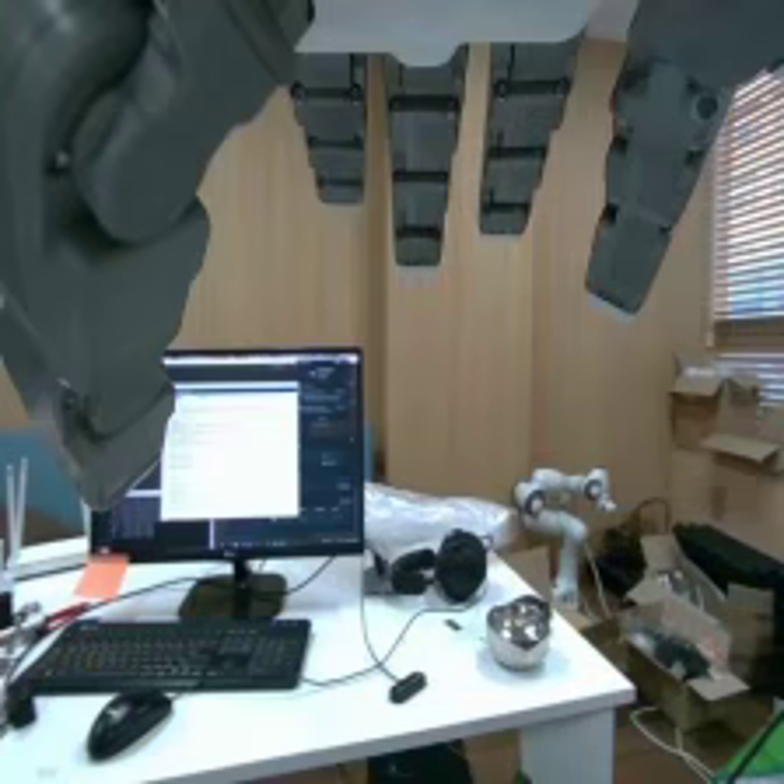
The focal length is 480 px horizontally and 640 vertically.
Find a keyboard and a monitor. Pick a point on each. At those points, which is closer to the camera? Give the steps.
Keyboard: pixel (92, 656), depth ≈ 80.5 cm
Monitor: pixel (264, 456), depth ≈ 99.6 cm
Comparison: 80.5 < 99.6
Answer: keyboard
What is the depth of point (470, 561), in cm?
101.9
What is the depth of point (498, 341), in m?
2.690
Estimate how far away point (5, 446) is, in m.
2.140
